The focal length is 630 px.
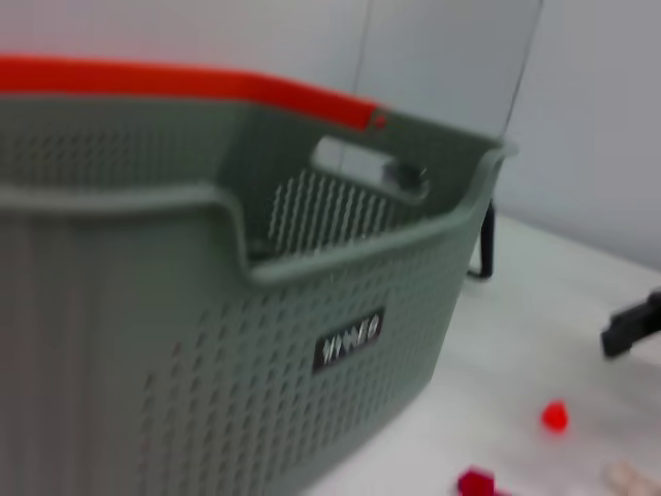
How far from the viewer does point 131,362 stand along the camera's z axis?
0.211 metres

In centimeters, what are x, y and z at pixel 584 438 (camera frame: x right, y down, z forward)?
(18.7, 13.4, 45.6)

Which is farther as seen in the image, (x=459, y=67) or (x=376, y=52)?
(x=459, y=67)

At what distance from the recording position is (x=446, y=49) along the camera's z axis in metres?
0.798

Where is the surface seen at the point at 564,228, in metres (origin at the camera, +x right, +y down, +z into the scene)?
(0.377, -0.037, 0.991)

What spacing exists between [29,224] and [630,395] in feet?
1.662

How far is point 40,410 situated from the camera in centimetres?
19.9

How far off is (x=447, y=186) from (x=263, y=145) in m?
0.173

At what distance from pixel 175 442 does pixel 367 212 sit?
30.4 centimetres

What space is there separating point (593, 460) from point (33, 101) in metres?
0.440

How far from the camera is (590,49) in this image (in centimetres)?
92.4

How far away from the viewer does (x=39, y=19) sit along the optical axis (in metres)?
0.408

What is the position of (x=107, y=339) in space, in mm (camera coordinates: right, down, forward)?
(-68, 27, 199)

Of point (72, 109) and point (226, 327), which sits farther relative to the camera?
point (72, 109)

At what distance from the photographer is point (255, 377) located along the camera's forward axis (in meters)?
0.266

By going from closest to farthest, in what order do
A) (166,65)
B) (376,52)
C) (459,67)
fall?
(166,65)
(376,52)
(459,67)

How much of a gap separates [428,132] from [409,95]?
0.321 m

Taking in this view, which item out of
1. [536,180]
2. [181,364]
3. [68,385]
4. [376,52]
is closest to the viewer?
[68,385]

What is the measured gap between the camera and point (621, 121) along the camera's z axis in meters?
0.918

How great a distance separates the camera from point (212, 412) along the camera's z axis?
0.834 ft

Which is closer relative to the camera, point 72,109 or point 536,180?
point 72,109

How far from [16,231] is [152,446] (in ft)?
0.349

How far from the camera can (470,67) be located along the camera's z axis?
2.824 ft
